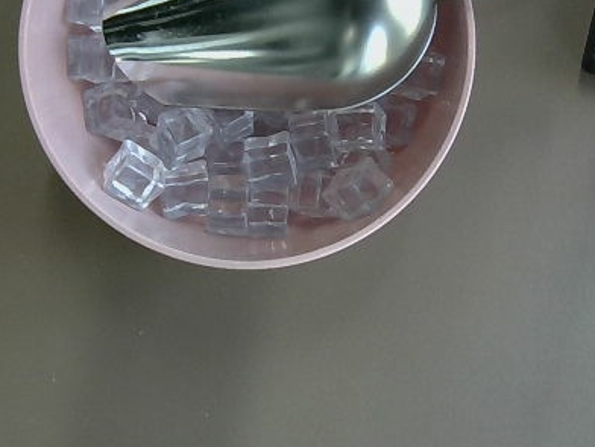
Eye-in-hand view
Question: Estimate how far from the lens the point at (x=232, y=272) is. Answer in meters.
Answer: 0.391

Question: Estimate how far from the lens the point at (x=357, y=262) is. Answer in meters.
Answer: 0.391

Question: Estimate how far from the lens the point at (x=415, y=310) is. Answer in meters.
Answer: 0.389

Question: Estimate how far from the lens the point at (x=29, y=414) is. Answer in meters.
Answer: 0.388

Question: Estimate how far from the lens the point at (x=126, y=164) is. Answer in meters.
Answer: 0.332

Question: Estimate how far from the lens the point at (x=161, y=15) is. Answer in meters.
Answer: 0.313

